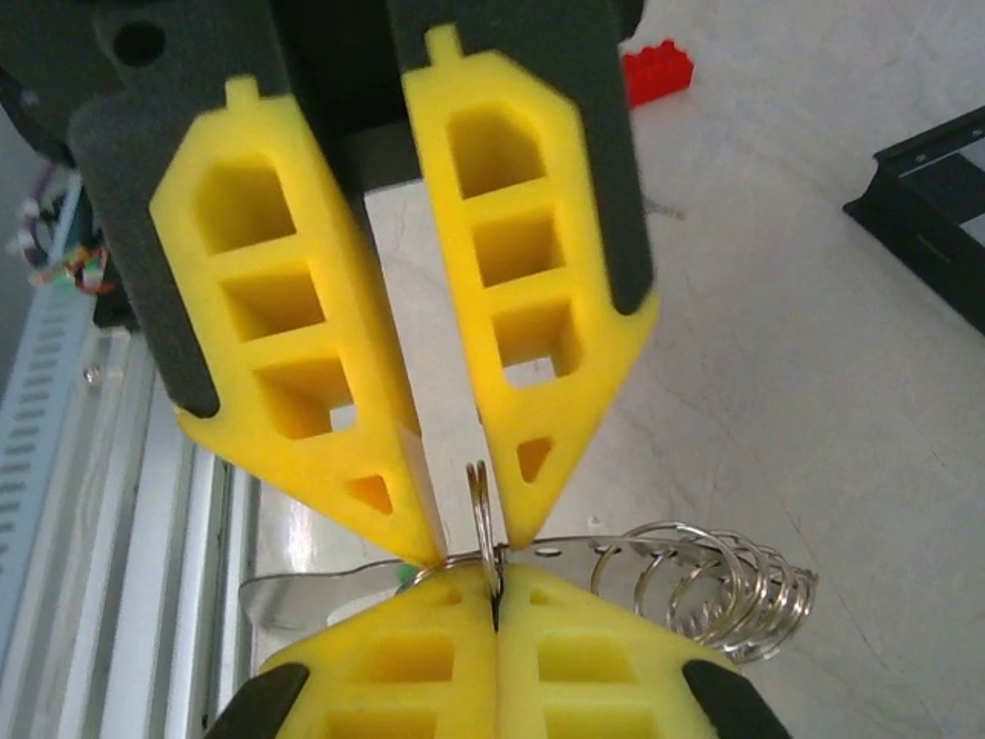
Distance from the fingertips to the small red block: 42.0 cm.
